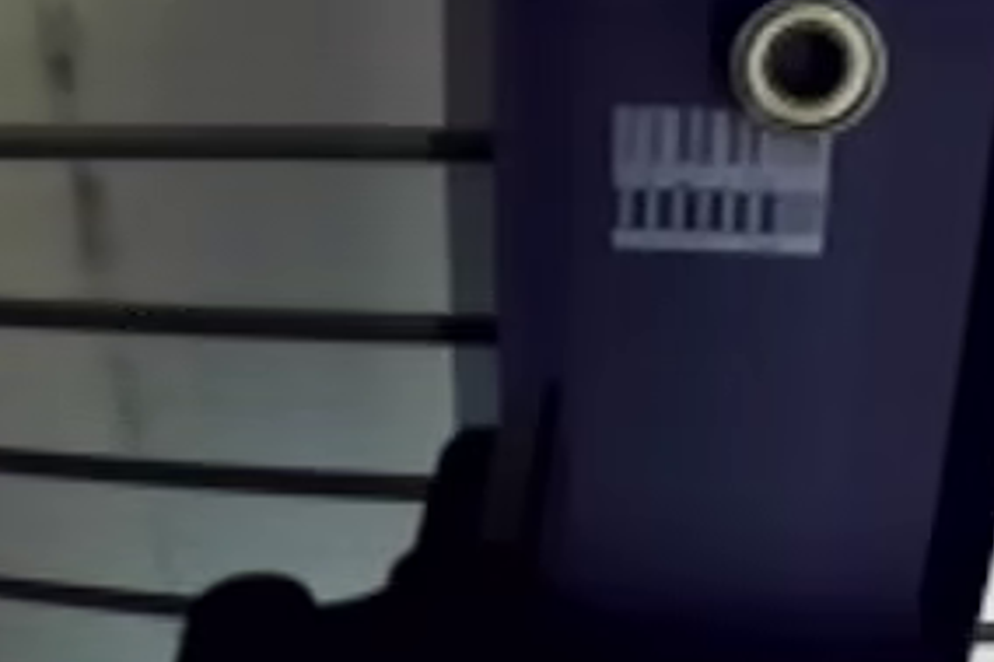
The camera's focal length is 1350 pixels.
**gripper aperture needed for the white barcode label at (722, 176), in inches? Leave out the unit.**
1.4

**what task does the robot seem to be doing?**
it's not clear from this view, since no obvious task can be seen.

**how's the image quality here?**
it's pretty dark and blurry, so fine details are hard to make out.

**What's the real length of the white barcode label at (722, 176), longest dimension, in inches? Leave out the unit.**
2.0

**At what distance from the camera does the white barcode label at (722, 176) appear, in inches? Leave out the unit.**
12.3

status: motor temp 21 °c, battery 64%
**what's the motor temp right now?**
the motor temp is 21 °c.

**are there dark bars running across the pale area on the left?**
yes, several of them

